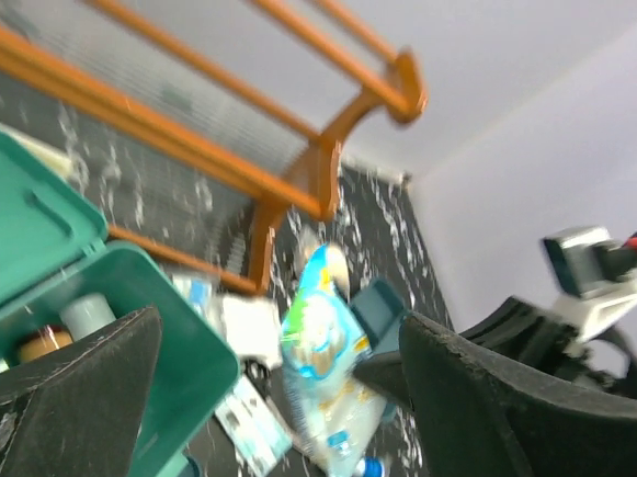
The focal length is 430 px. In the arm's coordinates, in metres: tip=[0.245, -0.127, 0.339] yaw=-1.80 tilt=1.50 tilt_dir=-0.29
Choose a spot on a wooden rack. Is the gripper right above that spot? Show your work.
Wooden rack: at (306, 185)
Spot straight below the gripper: (54, 460)
Offset right in the picture ≈ 0.160 m
Offset up in the picture ≈ 0.298 m
Picture right, in the arm's axes = (cos(yaw), sin(yaw)) = (cos(-1.80), sin(-1.80)) = (-0.227, -0.974)
Picture up, in the arm's axes = (-sin(yaw), cos(yaw)) = (0.974, -0.227)
Move = offset right × picture right + offset up × picture up = 0.160 × (-0.227, -0.974) + 0.298 × (0.974, -0.227) = (0.254, -0.223) m
New position = tip + move = (0.245, -0.127) + (0.254, -0.223) = (0.499, -0.350) m
Distance to move = √(0.254² + (-0.223)²) = 0.338 m
Lined up (within 0.02 m)? 0.338 ≥ 0.02, so no
